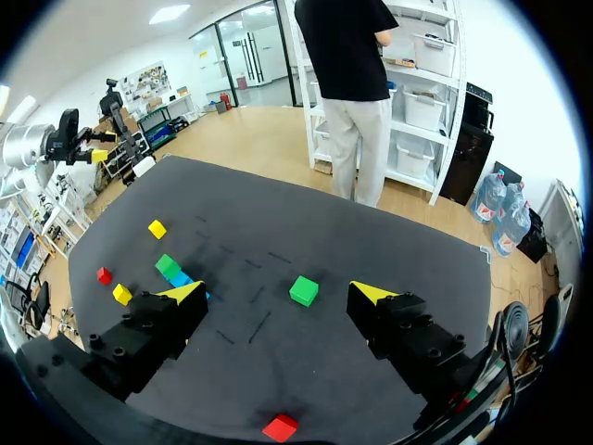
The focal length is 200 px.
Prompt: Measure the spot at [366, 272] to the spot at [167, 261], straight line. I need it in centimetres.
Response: Approx. 33.1 cm.

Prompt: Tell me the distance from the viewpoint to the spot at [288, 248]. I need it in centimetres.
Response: Approx. 34.1 cm.

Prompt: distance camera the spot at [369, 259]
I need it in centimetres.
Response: Approx. 30.0 cm.

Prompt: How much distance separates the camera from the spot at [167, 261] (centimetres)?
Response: Approx. 28.5 cm.

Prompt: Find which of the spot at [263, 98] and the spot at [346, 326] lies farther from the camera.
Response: The spot at [263, 98].

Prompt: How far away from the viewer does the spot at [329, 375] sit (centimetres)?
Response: Approx. 18.8 cm.

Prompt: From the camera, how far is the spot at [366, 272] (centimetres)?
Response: Approx. 28.5 cm.

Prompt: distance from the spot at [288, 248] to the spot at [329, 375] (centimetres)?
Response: Approx. 22.2 cm.

